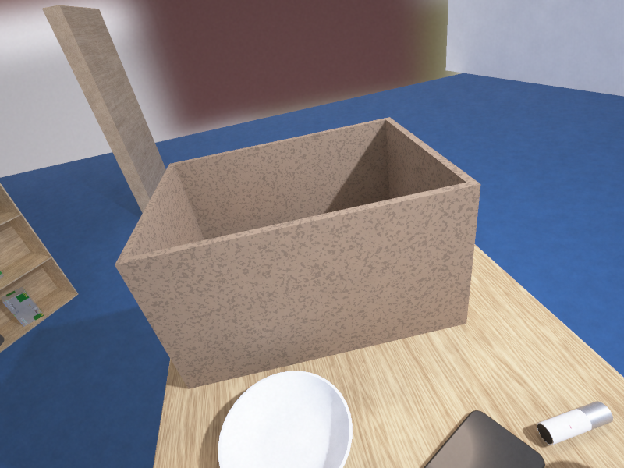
What's the z-distance of the battery at pixel x=574, y=423 from the camera? Answer in a sentence.

The battery at pixel x=574, y=423 lies at roughly 35.7cm from the camera.

Looking at this photo, what's the depth of the surface at x=266, y=215? Answer in a sentence.

The surface at x=266, y=215 appears at a camera distance of 69.4cm.

quick check: the surface at x=338, y=281 or the surface at x=83, y=354 closer to cam? Answer in a sentence.

Of the surface at x=83, y=354 and the surface at x=338, y=281, the one nearer the lens is the surface at x=338, y=281.

Distance between the battery at pixel x=574, y=423 and the surface at x=16, y=372 please
Answer in a sentence.

The battery at pixel x=574, y=423 and the surface at x=16, y=372 are 208.9cm apart.

Give the depth of the surface at x=363, y=165 relative to the camera. Answer in a sentence.

The estimated depth of the surface at x=363, y=165 from the camera is 66.9cm.

Say the depth of the surface at x=503, y=180. Answer in a sentence.

Along the camera's viewing axis, the surface at x=503, y=180 is 232.9cm out.

What's the z-distance of the surface at x=157, y=321 from the camera? Answer in a sentence.

The camera sees the surface at x=157, y=321 at a depth of 42.0cm.

How far does the camera sit from the surface at x=16, y=372? Answer in a sentence.

In this image, the depth of the surface at x=16, y=372 is roughly 161.6cm.

